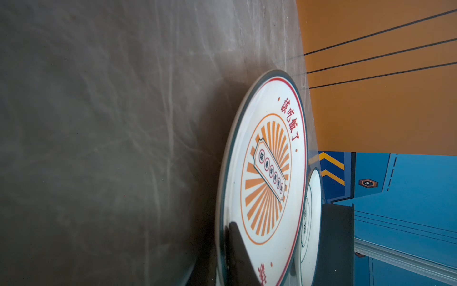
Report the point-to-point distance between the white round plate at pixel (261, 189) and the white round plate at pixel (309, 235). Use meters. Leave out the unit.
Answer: 0.24
